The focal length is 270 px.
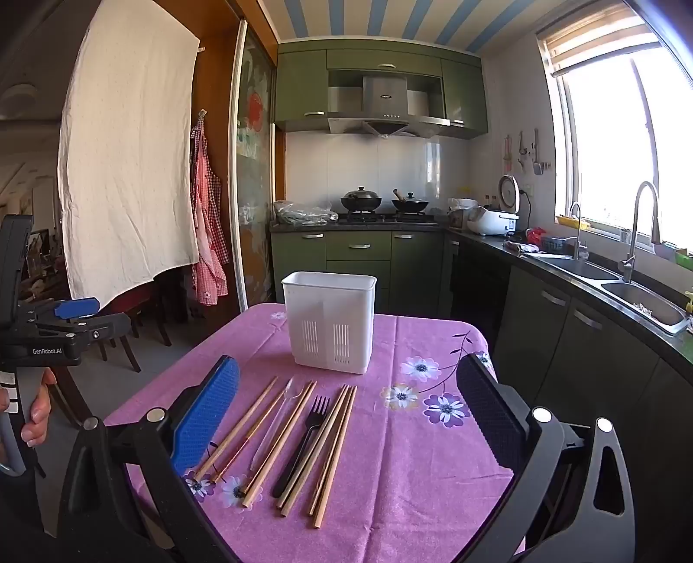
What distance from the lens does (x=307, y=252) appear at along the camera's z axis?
75.85 inches

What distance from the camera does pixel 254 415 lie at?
0.342 metres

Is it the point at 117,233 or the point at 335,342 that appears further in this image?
the point at 117,233

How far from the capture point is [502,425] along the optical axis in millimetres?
66

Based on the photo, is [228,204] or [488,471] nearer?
[488,471]

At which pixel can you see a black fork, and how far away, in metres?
(303,438), 0.303 metres

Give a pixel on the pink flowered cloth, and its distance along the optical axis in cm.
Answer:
[412, 455], 27.5 cm

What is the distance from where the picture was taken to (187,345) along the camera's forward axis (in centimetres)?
174.9

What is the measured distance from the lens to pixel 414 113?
2.033 m

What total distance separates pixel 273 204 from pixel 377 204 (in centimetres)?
80.0

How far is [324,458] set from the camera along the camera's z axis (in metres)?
0.276

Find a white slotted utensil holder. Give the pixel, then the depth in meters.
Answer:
(331, 321), 0.412 meters

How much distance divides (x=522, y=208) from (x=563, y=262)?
735 mm

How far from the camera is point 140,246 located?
89.9cm

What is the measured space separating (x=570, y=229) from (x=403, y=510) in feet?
5.384

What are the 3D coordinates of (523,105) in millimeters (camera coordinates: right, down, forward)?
(1290, -1295, 1254)

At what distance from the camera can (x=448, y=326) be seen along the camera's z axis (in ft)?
1.948

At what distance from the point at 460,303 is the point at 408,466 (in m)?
1.465

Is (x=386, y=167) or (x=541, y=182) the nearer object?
(x=541, y=182)

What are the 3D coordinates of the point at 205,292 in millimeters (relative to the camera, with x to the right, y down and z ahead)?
(-731, 36, 1270)

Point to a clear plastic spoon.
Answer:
(277, 416)
